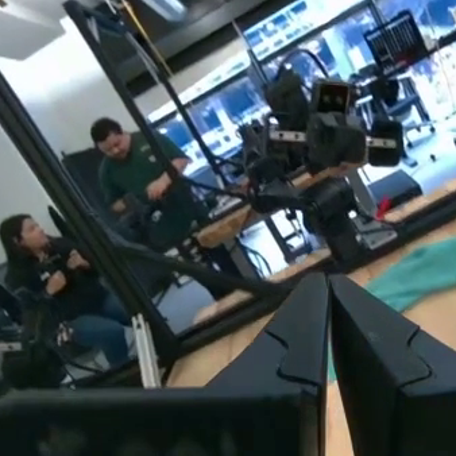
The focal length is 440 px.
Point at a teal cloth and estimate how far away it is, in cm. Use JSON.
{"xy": [448, 263], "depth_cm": 56.1}
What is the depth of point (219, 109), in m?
4.35
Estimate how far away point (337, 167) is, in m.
0.56
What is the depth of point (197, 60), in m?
4.29
